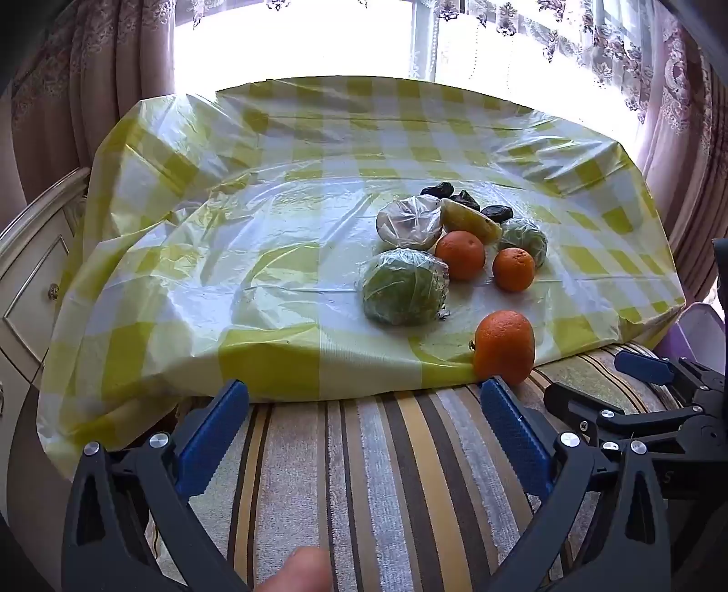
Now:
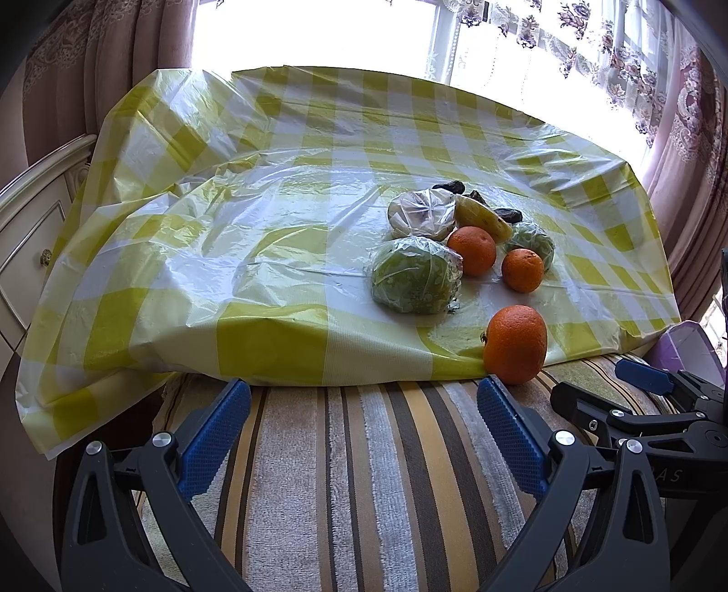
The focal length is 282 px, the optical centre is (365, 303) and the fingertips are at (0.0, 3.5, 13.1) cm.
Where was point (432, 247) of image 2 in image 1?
[417, 259]
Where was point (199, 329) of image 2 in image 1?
[202, 358]
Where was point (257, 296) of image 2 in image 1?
[254, 321]
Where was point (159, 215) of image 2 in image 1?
[158, 246]
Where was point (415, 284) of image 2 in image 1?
[402, 298]
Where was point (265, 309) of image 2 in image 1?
[262, 334]
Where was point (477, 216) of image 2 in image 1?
[464, 219]
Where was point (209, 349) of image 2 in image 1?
[213, 375]
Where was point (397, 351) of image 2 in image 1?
[388, 363]
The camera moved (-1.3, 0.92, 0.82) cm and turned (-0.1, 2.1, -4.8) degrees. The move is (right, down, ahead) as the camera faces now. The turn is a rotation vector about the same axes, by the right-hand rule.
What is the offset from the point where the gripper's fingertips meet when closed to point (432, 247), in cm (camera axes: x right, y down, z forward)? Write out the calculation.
Match in image 1: (417, 259)
Lens distortion: small
Without the rotation = (417, 259) rotated by (0.1, -2.1, 4.8) degrees = (410, 263)
Disparity in x = 410 - 432 = -22 px
Pixels from centre = 410 - 365 = 45 px
Depth = (focal length × move right - pixels from centre × move ahead) / disparity = (282 × (-1.3) - 45 × 0.82) / (-22) = (-366.6 - 36.9) / (-22) = -403.5 / (-22) = 18.3 cm
Right of the camera ≈ 4.5 cm
Down from the camera ≈ -3.8 cm
Offset = (right, down, depth) - fingertips = (4.5, -3.8, 18.3) - (0.0, 3.5, 13.1) = (4.5, -7.3, 5.2) cm
Between the fingers? no
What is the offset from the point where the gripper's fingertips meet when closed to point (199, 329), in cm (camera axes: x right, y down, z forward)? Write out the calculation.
Match in image 1: (202, 358)
Lens distortion: too large to triangulate
Estimated depth ≈ 12.2 cm
Right of the camera ≈ -8.3 cm
Down from the camera ≈ 1.3 cm
Offset = (right, down, depth) - fingertips = (-8.3, 1.3, 12.2) - (0.0, 3.5, 13.1) = (-8.3, -2.2, -0.9) cm
Between the fingers? no
